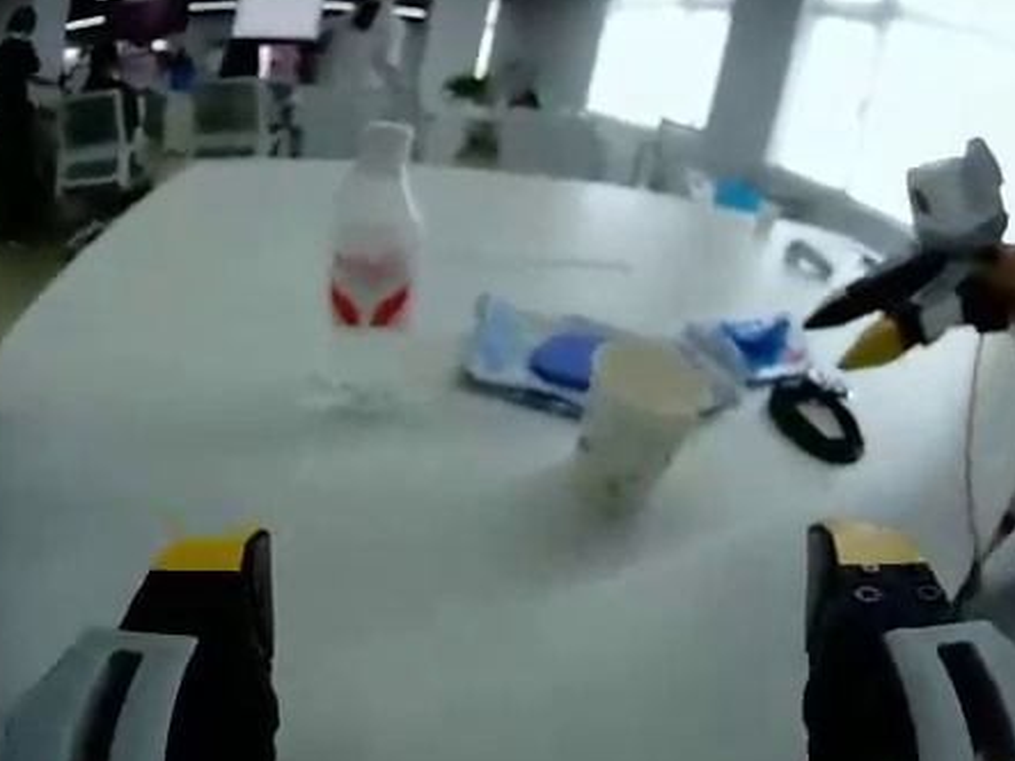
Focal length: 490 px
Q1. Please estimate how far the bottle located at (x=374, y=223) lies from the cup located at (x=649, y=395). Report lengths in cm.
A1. Just about 16.8 cm.

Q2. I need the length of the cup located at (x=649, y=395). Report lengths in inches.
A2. About 3.9 in, I think.

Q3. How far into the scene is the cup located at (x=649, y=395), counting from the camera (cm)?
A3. It's about 23.6 cm away.

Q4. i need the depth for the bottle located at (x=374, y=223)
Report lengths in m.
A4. Depth: 0.246 m.

